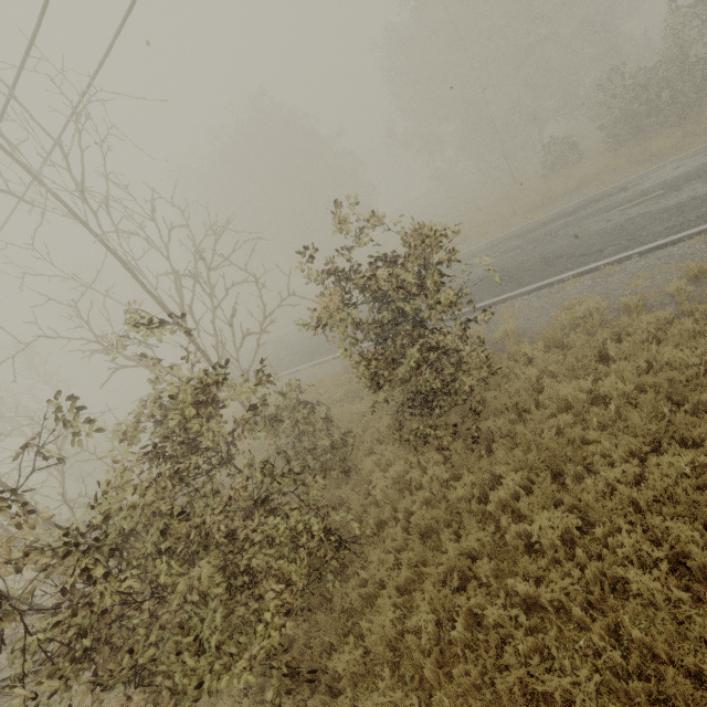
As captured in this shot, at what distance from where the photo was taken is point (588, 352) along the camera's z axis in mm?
7520

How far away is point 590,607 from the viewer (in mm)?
4621

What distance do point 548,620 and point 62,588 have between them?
18.6 feet

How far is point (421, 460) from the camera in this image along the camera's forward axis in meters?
7.76

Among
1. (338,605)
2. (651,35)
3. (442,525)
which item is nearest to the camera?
(338,605)

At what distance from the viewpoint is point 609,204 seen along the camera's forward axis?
44.3 feet

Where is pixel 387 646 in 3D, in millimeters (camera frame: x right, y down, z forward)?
(519, 4518, 5445)

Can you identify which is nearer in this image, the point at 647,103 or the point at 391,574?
the point at 391,574

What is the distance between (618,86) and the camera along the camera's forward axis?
16.9m

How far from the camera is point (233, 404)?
19.2m

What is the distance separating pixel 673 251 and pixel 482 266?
666 centimetres

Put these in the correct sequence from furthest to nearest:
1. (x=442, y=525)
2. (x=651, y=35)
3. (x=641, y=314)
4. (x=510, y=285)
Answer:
(x=651, y=35) → (x=510, y=285) → (x=641, y=314) → (x=442, y=525)

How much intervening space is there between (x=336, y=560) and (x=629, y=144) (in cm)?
2372

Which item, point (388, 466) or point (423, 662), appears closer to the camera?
point (423, 662)

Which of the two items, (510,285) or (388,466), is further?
(510,285)

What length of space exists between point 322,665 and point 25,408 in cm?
1930

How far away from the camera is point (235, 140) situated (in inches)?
1314

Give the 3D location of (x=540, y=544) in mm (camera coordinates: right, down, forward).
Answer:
(2919, 2971, 5512)

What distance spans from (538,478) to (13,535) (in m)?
7.00

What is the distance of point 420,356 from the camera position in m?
6.25

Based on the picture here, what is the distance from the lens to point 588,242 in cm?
1198
